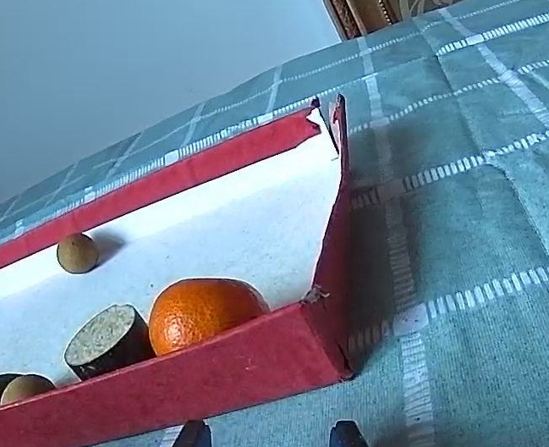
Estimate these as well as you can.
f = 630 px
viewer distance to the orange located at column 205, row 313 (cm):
20.6
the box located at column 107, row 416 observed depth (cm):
21.7
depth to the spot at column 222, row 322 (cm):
20.5
